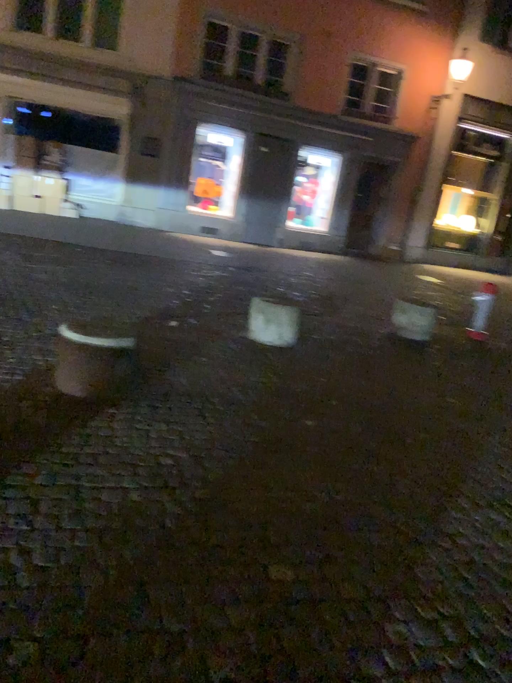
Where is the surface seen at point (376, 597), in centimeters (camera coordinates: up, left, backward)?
(-94, -43, -202)

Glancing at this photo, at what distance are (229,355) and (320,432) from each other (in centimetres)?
144

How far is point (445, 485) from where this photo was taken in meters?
3.02

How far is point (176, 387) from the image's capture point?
12.5 feet

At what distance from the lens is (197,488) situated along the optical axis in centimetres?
257

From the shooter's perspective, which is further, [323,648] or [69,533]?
[69,533]

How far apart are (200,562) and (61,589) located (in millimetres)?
487

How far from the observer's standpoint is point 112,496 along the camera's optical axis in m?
2.40

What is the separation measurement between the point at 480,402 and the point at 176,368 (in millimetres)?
2473

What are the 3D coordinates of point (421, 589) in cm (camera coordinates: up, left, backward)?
(-95, -62, -210)

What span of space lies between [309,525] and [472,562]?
683 mm

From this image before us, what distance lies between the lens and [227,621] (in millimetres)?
1803

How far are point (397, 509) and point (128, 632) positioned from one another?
144 cm

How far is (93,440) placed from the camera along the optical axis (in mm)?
2873

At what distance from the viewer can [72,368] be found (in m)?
3.35

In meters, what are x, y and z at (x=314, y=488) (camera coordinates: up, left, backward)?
(-0.75, -0.29, -2.75)

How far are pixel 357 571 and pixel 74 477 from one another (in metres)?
1.26

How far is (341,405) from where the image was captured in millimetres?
3996

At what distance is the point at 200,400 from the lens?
11.9ft
